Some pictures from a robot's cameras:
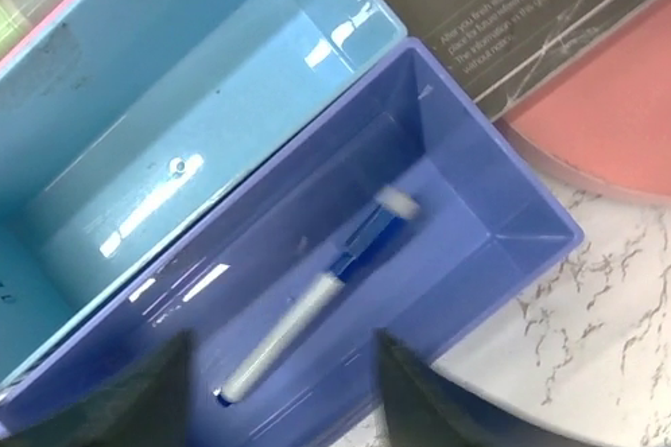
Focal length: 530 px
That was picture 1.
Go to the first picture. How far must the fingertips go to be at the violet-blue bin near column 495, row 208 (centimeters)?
9.2 cm
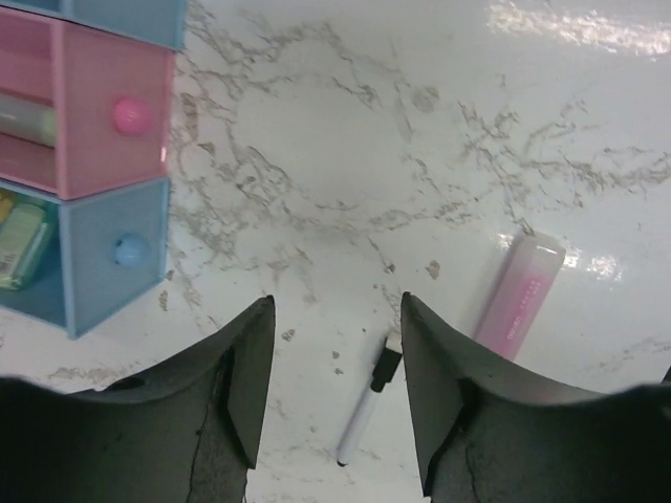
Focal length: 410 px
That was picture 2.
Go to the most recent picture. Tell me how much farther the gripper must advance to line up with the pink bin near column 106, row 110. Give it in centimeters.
9.6 cm
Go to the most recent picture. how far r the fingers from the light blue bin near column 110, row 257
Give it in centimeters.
14.5 cm
